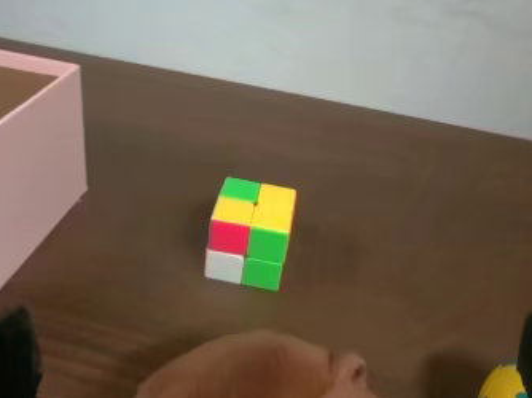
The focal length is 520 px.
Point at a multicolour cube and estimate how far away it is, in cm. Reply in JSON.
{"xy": [252, 215], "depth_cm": 32.7}
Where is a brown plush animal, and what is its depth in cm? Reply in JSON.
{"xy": [260, 382], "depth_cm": 20.4}
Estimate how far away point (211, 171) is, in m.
0.455
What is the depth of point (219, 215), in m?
0.322
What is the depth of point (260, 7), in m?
0.588
